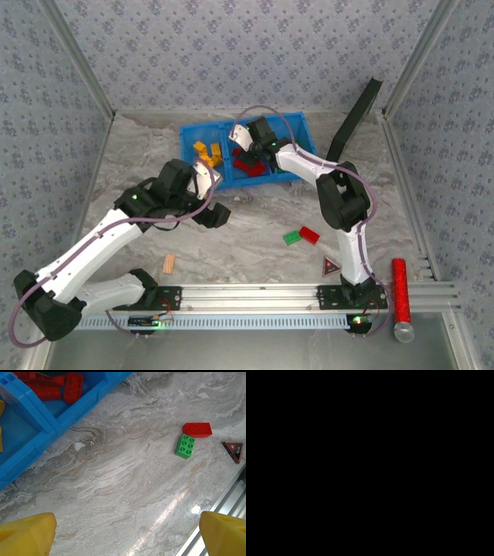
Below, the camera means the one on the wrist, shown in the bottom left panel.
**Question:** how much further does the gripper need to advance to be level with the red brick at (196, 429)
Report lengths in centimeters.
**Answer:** ~28.7 centimeters

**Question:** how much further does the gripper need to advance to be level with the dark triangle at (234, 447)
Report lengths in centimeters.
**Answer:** ~29.8 centimeters

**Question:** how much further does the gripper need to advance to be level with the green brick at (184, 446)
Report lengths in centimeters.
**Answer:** ~25.6 centimeters

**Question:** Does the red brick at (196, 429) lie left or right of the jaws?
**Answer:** right

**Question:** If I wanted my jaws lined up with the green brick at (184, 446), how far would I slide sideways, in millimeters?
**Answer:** 131 millimeters right

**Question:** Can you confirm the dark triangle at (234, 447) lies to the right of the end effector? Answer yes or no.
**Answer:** yes

